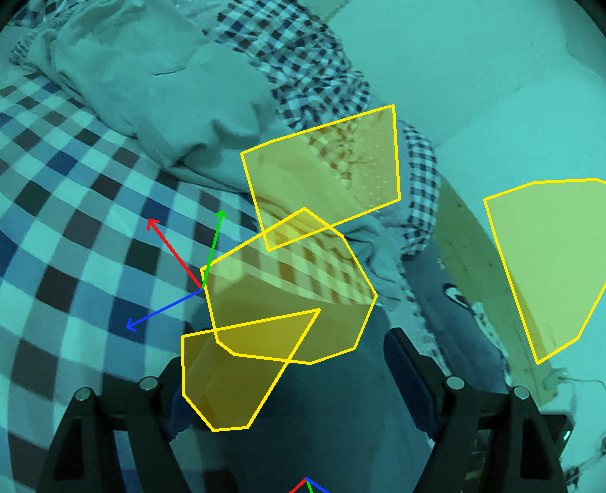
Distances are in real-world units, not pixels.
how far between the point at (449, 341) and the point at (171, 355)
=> 30.3 inches
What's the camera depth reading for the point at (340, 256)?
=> 17.3 inches
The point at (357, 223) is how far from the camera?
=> 16.9 inches
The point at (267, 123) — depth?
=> 15.7 inches
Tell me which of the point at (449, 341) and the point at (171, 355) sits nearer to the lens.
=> the point at (171, 355)
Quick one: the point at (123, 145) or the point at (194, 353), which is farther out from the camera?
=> the point at (123, 145)
